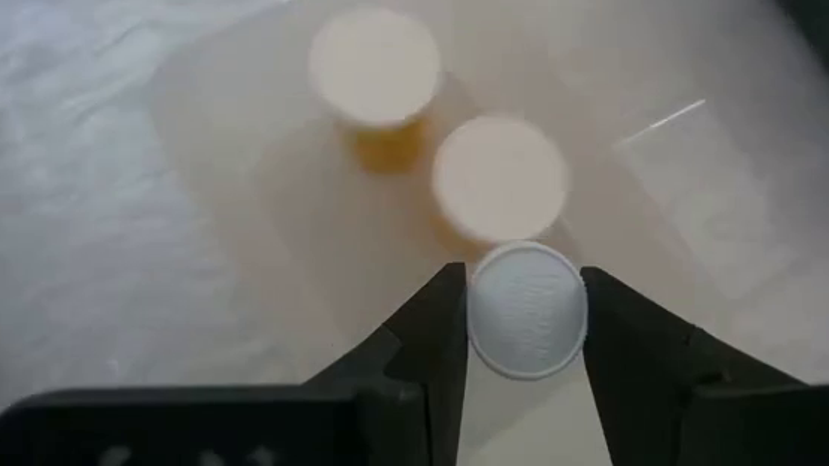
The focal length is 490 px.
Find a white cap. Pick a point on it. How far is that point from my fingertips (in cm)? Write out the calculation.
Where the fingertips would meet: at (525, 286), depth ≈ 11.0 cm
White cap: at (375, 56), depth ≈ 17.8 cm
Forward = object depth - fingertip depth = 17.8 - 11.0 = 6.8 cm
Right of the fingertips ≈ -4.9 cm
Down from the fingertips ≈ -7.3 cm
Straight-line distance = √(forward² + right² + down²) = √(6.8² + (-4.9)² + (-7.3)²) = 11.1 cm
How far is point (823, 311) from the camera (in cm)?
25.4
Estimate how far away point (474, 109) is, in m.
0.26
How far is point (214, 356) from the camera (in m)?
0.21
